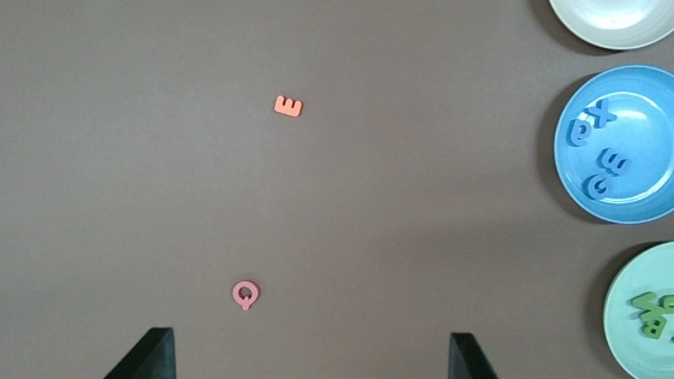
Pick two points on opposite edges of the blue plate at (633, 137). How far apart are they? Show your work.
True span ≈ 19.8 cm
Edge pixels: (633, 65), (633, 223)
Span in the image = 223 − 65 = 158 px
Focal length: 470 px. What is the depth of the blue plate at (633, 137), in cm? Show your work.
Depth = focal length × true span ÷ span in the image = 470 × 19.8 ÷ 158 = 58.9 cm
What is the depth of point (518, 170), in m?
0.606
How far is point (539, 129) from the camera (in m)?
0.602
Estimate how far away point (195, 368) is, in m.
0.623
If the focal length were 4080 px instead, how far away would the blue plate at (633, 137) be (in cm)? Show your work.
Depth = focal length × true span ÷ span in the image = 4080 × 19.8 ÷ 158 = 511.3 cm
